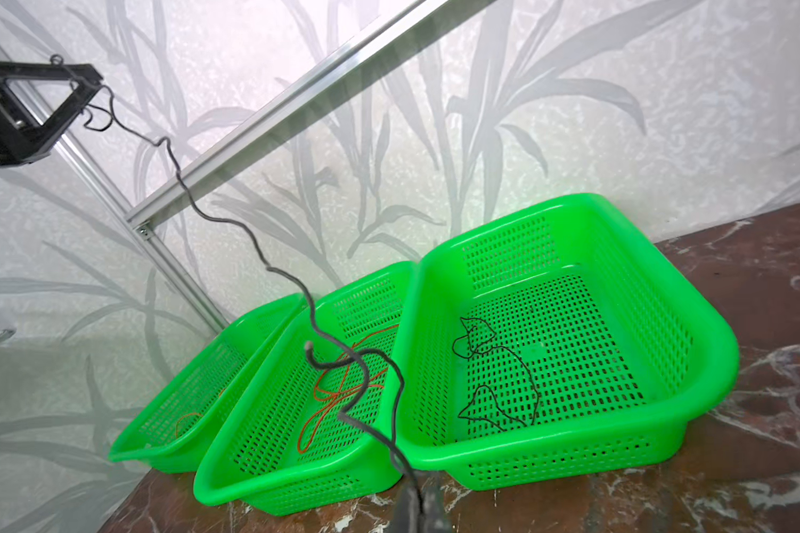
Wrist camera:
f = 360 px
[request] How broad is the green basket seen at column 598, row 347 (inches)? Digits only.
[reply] 10.4
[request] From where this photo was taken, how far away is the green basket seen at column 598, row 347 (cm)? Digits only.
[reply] 39.6
